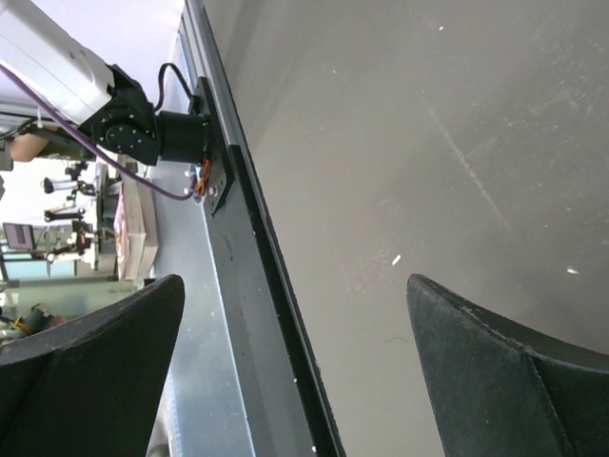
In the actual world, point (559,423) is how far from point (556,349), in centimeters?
approximately 1.9cm

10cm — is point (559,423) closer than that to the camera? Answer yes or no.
yes

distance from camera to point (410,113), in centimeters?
approximately 20.4cm

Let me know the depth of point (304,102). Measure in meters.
approximately 0.301m

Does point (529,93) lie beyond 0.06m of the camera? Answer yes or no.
yes

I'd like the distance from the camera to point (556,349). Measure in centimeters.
approximately 7.7cm

